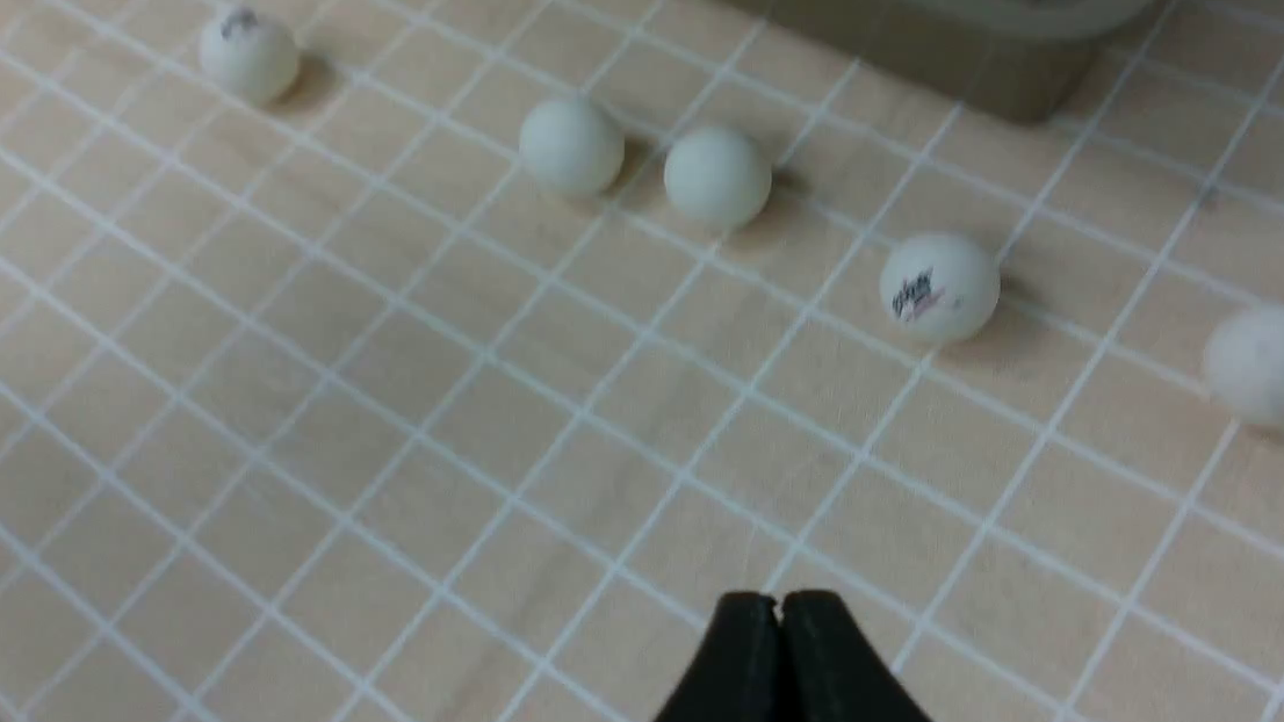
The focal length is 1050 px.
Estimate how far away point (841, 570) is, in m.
0.343
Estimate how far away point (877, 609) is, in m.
0.336
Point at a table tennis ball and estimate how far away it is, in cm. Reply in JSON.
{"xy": [719, 175], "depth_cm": 37.5}
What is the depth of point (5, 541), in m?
0.397
